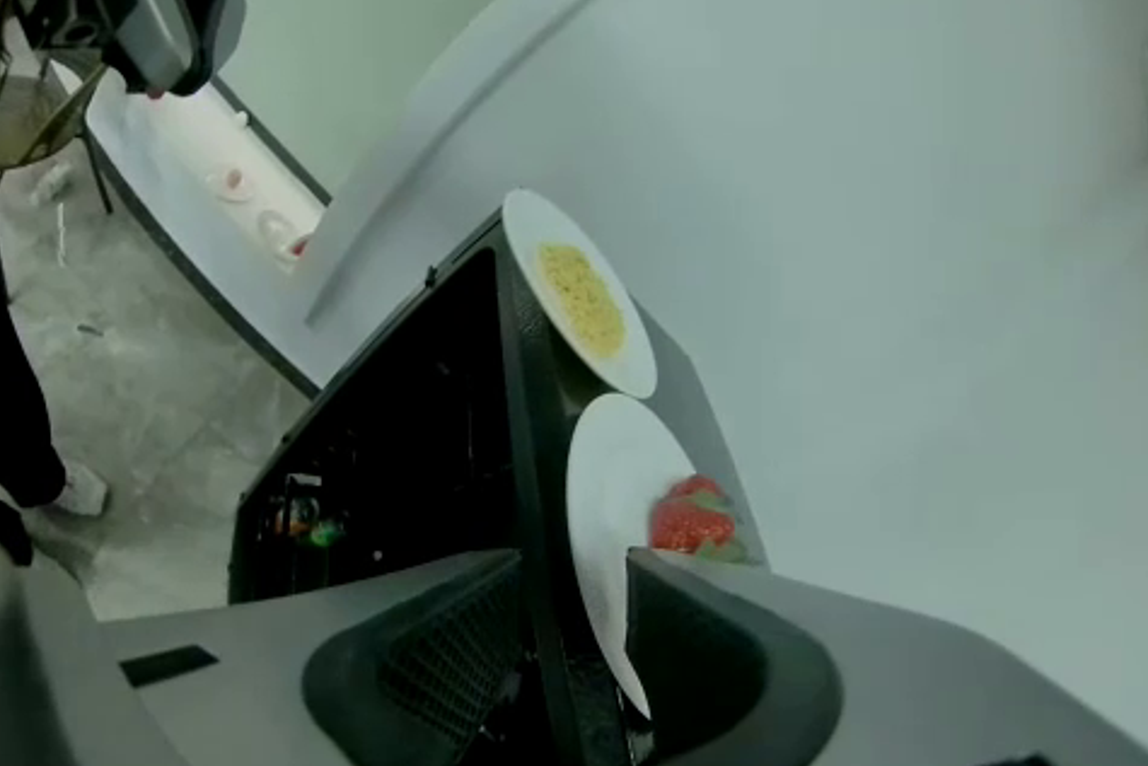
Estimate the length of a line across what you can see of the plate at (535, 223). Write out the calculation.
Actual size ≈ 15.4 cm
Opposite edges: (512, 190), (649, 396)
Apparent size = √((649 − 512)² + (396 − 190)²) = 247 px
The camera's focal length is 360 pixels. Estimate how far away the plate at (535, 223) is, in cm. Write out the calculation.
Depth = focal length × actual size ÷ apparent size = 360 × 15.4 ÷ 247 = 22.4 cm
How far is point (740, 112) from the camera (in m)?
0.51
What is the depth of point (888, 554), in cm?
51.0
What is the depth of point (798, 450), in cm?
76.0
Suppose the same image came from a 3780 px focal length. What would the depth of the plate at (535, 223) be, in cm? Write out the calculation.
Depth = focal length × actual size ÷ apparent size = 3780 × 15.4 ÷ 247 = 235.7 cm
